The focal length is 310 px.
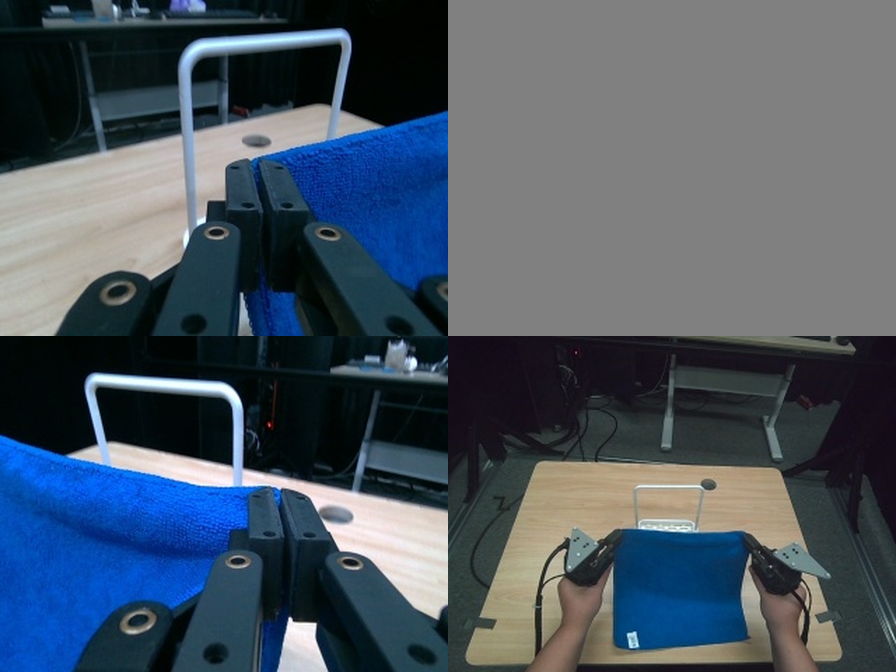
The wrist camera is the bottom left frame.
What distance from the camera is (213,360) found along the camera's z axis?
1458 mm

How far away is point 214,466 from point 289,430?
1.444 m

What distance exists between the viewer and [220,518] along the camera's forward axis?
0.115 m

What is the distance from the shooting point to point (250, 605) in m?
0.057

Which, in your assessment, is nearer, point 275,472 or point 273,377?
point 273,377

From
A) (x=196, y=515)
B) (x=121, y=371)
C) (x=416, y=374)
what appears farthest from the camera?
(x=121, y=371)

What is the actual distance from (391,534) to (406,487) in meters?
1.752

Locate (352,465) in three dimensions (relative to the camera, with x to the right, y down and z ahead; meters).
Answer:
(0.833, -0.251, 1.909)

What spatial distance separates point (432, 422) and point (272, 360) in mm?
1024

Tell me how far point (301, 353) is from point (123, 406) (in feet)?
3.226

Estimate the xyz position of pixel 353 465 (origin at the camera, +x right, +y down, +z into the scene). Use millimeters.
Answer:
(840, -250, 1904)

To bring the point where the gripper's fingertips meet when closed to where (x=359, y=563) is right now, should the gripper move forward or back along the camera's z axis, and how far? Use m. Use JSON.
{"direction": "back", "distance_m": 0.043}

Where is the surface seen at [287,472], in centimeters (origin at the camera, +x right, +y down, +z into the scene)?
(44.9, -22.1, 210.6)

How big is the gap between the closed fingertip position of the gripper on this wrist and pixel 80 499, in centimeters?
9.9

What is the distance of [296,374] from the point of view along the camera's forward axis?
103.3cm

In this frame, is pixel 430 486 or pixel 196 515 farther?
pixel 430 486

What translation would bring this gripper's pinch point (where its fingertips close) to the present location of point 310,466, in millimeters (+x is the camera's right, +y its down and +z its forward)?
(449, -208, 1506)

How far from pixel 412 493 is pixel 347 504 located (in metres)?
1.659

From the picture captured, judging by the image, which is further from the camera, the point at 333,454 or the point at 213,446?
the point at 333,454

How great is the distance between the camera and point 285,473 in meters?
2.070

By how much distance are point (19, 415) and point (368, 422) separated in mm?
1541

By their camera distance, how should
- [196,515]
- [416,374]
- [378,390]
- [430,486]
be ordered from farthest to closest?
1. [430,486]
2. [416,374]
3. [378,390]
4. [196,515]

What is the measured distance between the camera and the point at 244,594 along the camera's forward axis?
6.0 cm

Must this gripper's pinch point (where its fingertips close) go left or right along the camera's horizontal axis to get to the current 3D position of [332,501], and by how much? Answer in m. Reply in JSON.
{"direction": "right", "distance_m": 0.149}

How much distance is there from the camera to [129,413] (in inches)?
59.91

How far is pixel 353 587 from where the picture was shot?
60 millimetres

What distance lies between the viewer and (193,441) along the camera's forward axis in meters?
1.509
